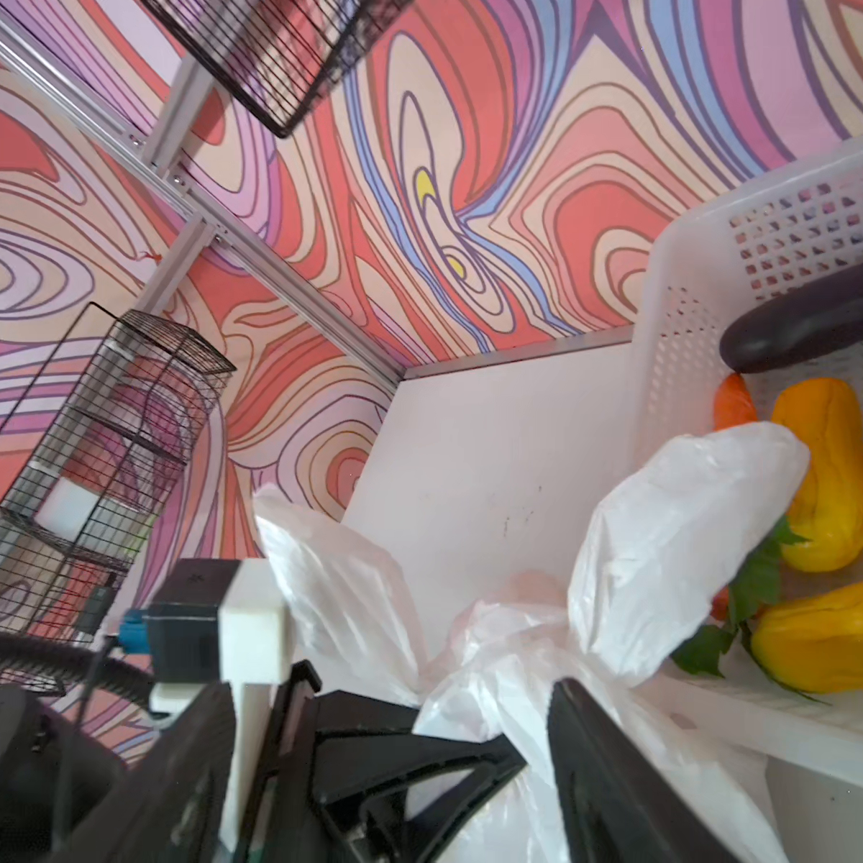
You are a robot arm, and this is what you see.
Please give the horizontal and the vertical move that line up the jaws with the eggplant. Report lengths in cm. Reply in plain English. Just 32.0 cm to the right and 1.5 cm up.
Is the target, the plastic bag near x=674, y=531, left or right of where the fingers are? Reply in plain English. Hmm, right.
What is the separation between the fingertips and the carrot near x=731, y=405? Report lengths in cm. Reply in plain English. It measures 36.5 cm.
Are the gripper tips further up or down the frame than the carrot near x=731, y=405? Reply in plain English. In the frame, the gripper tips appear further down.
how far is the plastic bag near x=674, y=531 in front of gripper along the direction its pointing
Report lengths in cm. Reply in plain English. 7.5 cm or so.
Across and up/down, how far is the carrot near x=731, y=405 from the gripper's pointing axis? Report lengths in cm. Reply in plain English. The alignment correction needed for the carrot near x=731, y=405 in the end effector's frame is 25.3 cm to the right and 5.6 cm down.
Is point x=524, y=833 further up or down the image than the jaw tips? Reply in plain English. In the image, point x=524, y=833 appears further down.
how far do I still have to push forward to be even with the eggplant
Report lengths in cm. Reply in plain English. Still 26.1 cm.
